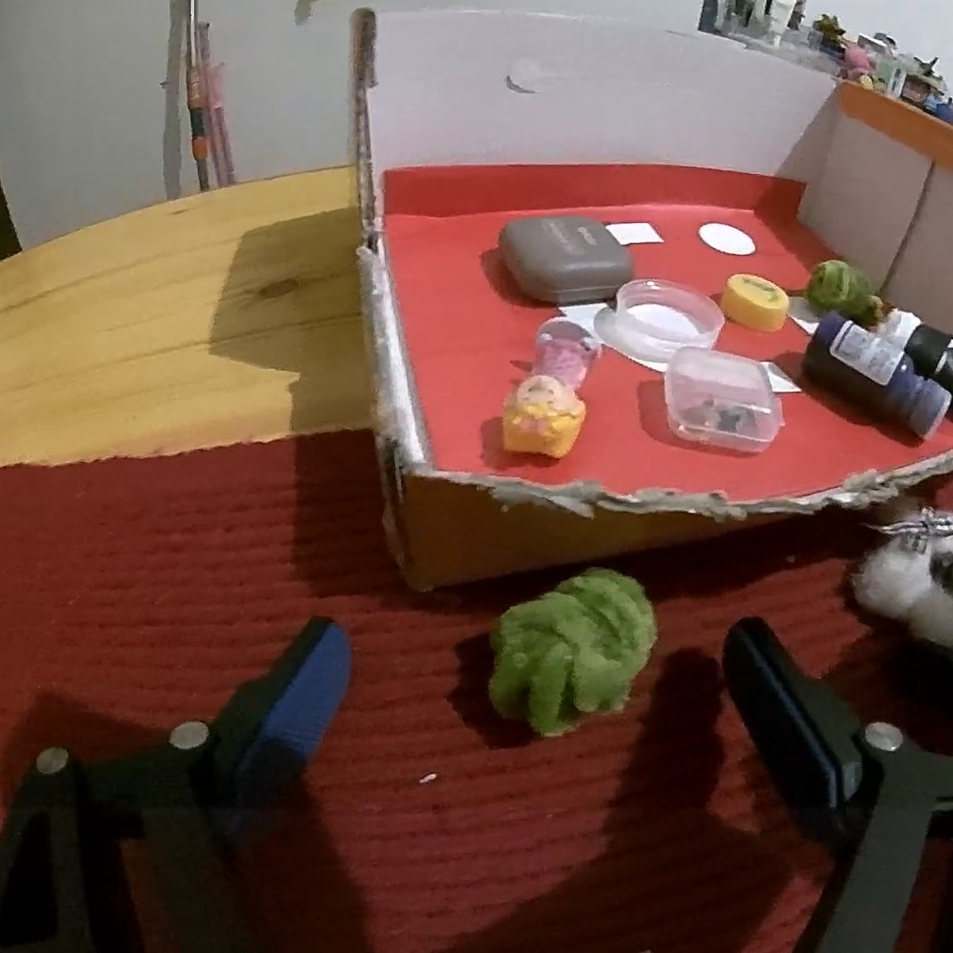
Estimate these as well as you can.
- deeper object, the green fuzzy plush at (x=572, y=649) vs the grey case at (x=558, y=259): grey case
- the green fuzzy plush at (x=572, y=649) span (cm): 4
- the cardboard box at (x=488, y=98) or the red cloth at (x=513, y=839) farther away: cardboard box
